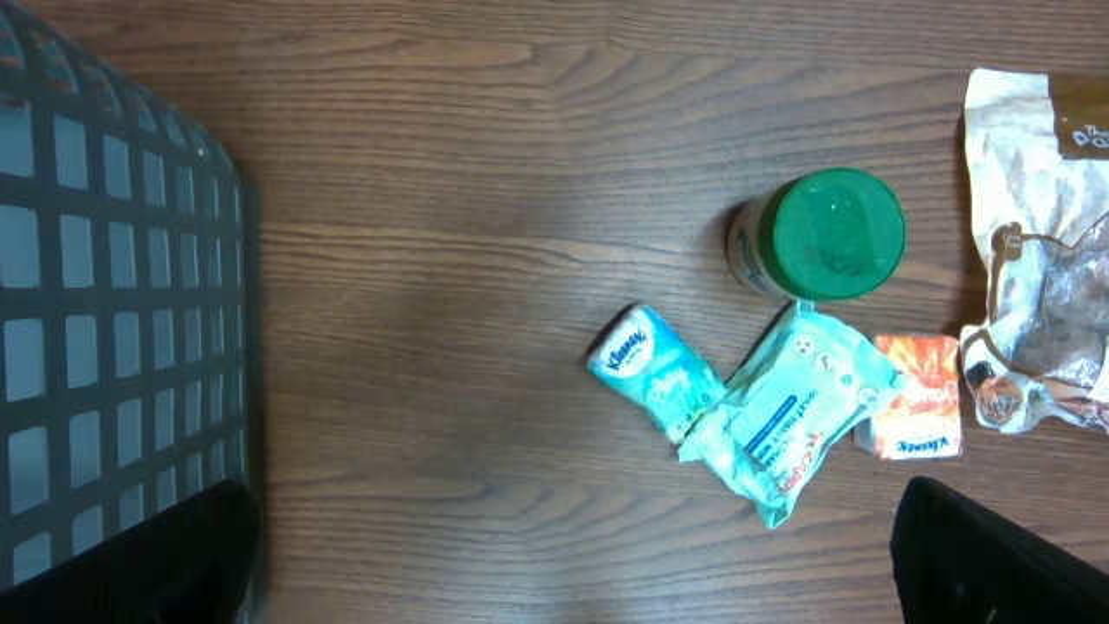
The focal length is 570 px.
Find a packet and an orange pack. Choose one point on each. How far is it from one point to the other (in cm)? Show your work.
Packet: at (1037, 113), depth ≈ 33.1 cm
Orange pack: at (914, 432), depth ≈ 33.1 cm
Difference across the image ≈ 20.3 cm
Depth difference = 33.1 - 33.1 = 0.0 cm
Straight-line distance = sqrt(difference across the image^2 + depth difference^2) = sqrt(20.3^2 + 0.0^2) = 20.3 cm
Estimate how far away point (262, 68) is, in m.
0.362
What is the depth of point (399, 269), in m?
0.366
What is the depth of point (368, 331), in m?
0.368
